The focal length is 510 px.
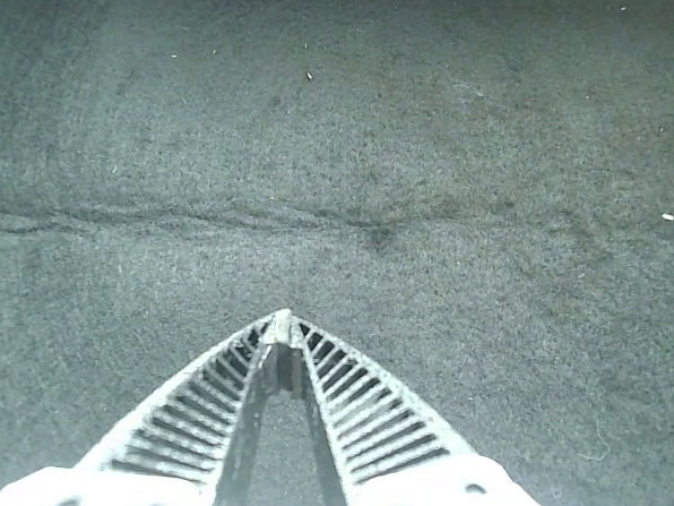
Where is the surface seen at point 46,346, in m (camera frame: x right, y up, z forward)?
(-0.092, -0.030, 0.163)

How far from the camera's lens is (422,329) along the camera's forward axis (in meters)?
0.18

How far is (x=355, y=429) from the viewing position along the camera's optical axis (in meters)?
0.09

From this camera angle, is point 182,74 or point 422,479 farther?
point 182,74

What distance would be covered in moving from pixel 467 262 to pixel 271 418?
89mm

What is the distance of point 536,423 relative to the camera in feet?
0.55

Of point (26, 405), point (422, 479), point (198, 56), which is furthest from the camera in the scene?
point (198, 56)

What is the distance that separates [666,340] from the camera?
186 millimetres

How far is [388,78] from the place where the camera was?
0.22 meters

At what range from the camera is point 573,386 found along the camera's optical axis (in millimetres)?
175

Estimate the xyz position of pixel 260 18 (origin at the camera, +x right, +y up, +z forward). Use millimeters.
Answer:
(-34, 104, 229)

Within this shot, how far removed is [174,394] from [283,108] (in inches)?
5.64

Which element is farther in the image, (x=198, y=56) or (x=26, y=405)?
(x=198, y=56)

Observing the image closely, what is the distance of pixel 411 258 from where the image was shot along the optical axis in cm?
18.8

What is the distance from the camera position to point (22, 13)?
217mm

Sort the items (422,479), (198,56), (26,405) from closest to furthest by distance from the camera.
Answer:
1. (422,479)
2. (26,405)
3. (198,56)

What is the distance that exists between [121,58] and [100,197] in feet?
0.22

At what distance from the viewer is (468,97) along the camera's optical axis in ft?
0.73

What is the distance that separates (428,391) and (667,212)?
127 millimetres

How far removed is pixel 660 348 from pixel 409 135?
12.1 centimetres

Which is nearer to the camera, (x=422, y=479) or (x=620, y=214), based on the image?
(x=422, y=479)

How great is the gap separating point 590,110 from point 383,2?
105 millimetres

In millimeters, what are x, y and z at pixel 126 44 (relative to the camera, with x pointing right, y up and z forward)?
(-89, 87, 215)
